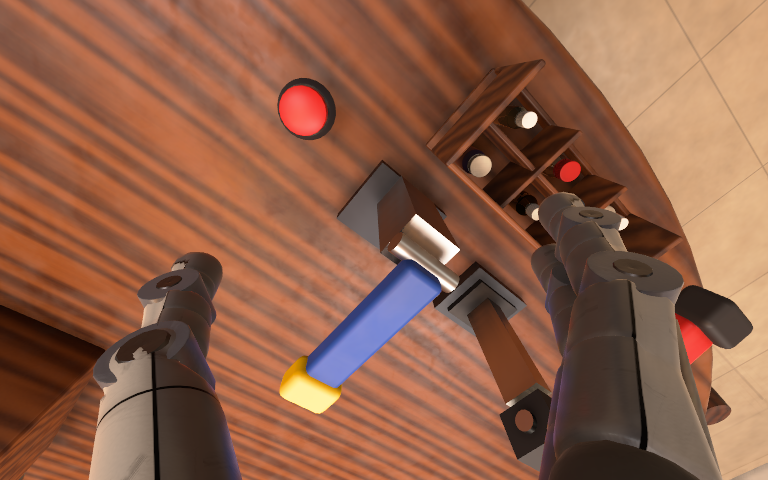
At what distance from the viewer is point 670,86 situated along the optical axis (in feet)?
3.810

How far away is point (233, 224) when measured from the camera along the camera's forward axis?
0.482 m

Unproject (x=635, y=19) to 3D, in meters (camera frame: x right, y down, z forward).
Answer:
(0.883, -0.774, 1.061)

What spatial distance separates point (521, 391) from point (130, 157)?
2.033ft

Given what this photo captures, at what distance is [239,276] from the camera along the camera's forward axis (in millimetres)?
525

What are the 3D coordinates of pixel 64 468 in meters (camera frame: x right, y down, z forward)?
(-0.787, 0.563, 0.744)

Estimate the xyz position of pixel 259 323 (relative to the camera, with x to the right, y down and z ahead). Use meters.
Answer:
(-0.236, 0.158, 0.572)

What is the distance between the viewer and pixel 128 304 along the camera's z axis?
54.1 cm

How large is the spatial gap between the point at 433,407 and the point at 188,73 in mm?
772

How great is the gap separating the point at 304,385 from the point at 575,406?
31.8 cm

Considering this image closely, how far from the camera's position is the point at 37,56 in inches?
14.72

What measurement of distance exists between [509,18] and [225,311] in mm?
633

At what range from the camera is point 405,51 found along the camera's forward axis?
0.388 m

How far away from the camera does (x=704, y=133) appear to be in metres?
1.246

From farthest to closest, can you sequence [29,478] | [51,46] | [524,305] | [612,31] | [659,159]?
[659,159] > [612,31] > [29,478] > [524,305] > [51,46]

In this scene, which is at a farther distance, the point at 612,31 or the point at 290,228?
the point at 612,31

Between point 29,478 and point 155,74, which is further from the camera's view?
point 29,478

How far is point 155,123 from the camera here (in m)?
0.413

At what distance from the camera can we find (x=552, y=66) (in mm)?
403

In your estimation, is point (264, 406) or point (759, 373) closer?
point (264, 406)

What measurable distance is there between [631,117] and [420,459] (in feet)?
4.752

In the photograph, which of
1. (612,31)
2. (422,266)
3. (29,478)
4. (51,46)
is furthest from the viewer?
(612,31)

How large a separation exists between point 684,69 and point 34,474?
2374 millimetres
